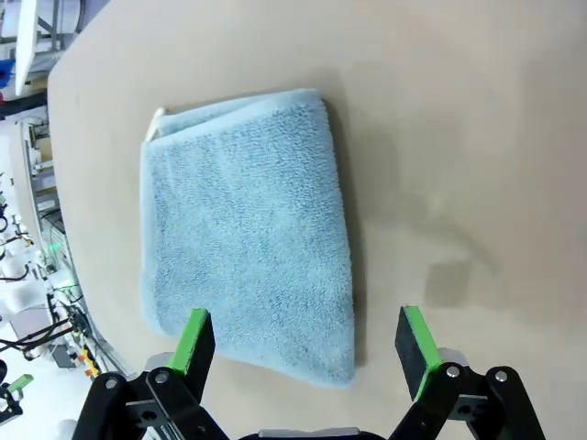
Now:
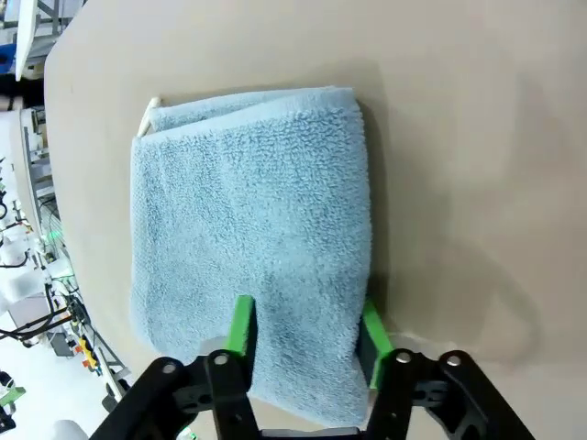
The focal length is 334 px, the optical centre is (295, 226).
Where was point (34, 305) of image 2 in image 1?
[35, 317]
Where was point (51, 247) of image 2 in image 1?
[52, 260]
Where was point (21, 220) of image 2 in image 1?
[21, 234]
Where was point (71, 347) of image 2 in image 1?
[72, 359]
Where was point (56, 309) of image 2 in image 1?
[57, 321]
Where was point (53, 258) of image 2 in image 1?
[54, 269]
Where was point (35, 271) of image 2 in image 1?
[37, 282]
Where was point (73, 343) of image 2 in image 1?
[75, 355]
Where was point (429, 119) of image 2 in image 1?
[380, 112]
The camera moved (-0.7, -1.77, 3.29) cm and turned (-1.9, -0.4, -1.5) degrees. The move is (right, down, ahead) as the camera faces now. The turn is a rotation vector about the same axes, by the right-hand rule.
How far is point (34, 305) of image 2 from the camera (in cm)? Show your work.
Match in image 1: (35, 317)
Lens distortion: too large to triangulate
Depth by eye ≈ 154.3 cm
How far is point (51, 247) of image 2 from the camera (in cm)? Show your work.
Match in image 1: (52, 260)
Lens distortion: too large to triangulate
Depth by eye ≈ 160.7 cm
